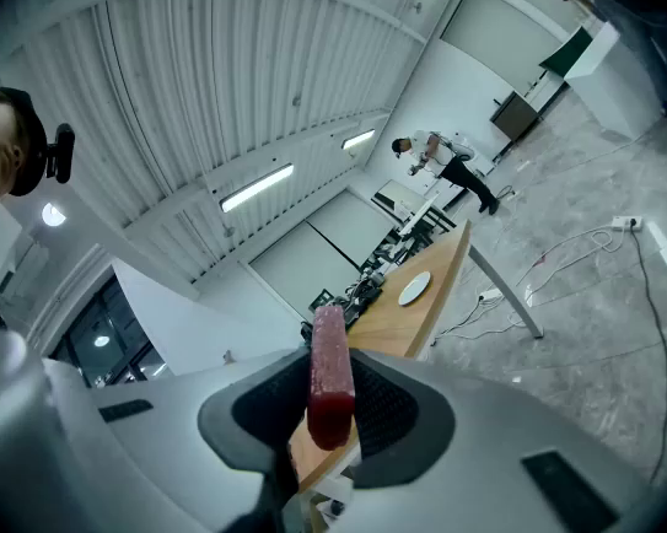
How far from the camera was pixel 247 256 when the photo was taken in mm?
3747

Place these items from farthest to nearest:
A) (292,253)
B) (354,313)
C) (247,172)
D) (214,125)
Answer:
(292,253), (247,172), (214,125), (354,313)

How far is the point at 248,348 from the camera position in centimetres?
317.5

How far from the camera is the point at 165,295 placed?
2910mm

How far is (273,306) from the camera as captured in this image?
3.599 meters

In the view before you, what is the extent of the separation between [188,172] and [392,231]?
474.9 centimetres

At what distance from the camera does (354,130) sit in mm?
3564

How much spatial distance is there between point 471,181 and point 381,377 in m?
3.172

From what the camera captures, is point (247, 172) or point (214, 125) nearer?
point (214, 125)

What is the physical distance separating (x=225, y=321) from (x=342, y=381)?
3892 mm

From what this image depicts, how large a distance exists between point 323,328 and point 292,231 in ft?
14.697

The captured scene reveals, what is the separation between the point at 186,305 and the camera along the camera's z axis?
302.1 centimetres

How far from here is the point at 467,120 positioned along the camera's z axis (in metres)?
2.874

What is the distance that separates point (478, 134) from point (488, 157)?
22.02 inches

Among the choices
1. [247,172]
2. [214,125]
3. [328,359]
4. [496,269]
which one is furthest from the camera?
[247,172]

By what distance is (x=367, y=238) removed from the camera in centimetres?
479.1

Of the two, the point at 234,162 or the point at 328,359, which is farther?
the point at 234,162

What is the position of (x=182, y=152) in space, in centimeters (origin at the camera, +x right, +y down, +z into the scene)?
(-156.1, -117.5, 139.6)

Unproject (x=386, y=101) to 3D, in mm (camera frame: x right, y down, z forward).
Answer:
(1314, -3997, 3501)

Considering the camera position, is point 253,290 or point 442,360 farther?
point 253,290

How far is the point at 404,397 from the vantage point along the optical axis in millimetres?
62

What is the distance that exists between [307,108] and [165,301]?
14.184 ft

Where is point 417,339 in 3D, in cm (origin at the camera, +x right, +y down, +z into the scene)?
(21.6, 18.9, 44.2)
